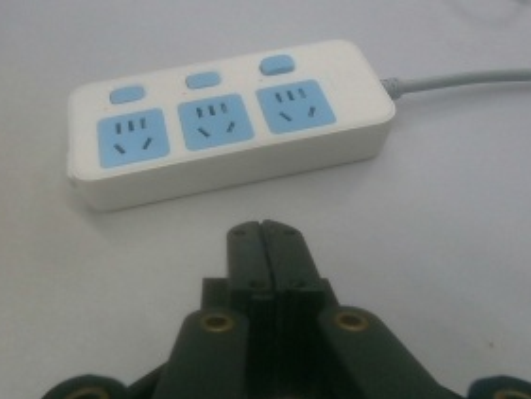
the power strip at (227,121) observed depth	20.7 cm
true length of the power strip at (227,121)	16.5 cm
